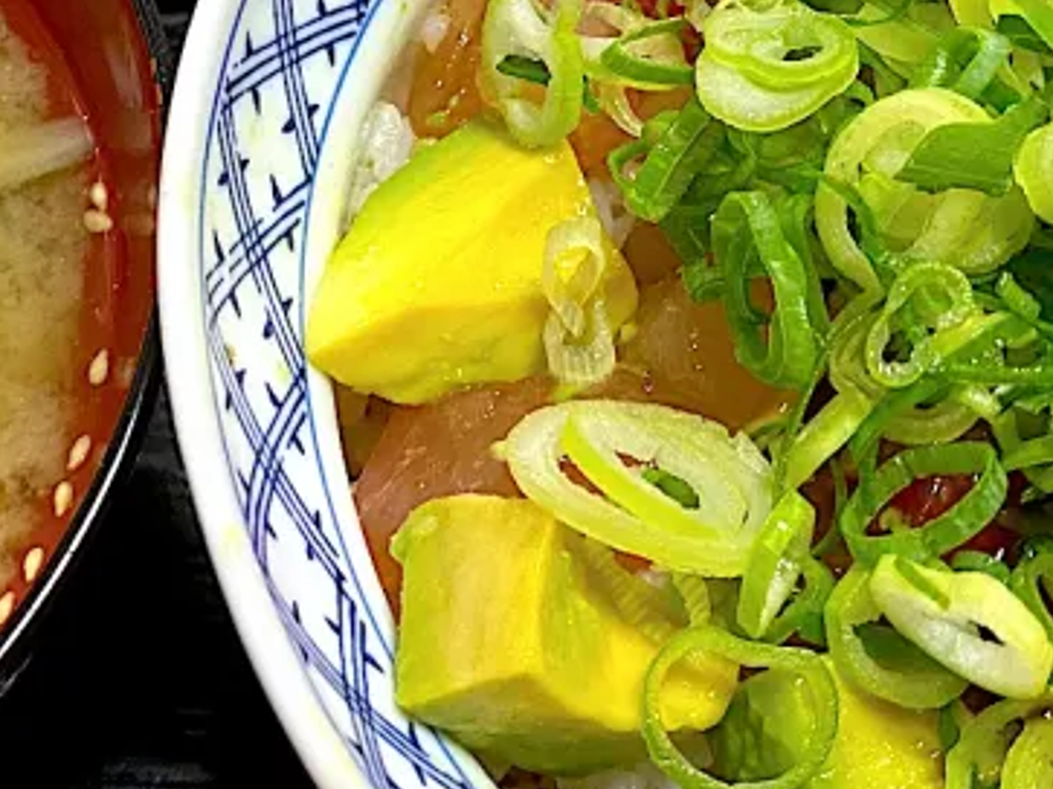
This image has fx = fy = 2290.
(1) What is the depth value of the chopped green onion near (645, 480)?
Solution: roughly 8.8in
(2) What is the depth value of the surface at (570, 311)?
Solution: roughly 9.2in
(3) What is the depth value of the surface at (561, 137)?
Solution: roughly 9.6in
(4) What is the depth value of the surface at (831, 413)?
Solution: roughly 8.8in
(5) What is the depth value of the surface at (865, 172)?
Solution: roughly 9.0in
(6) Could you work out the distance between the surface at (865, 172) and the chopped green onion near (645, 480)?
Solution: roughly 1.5in
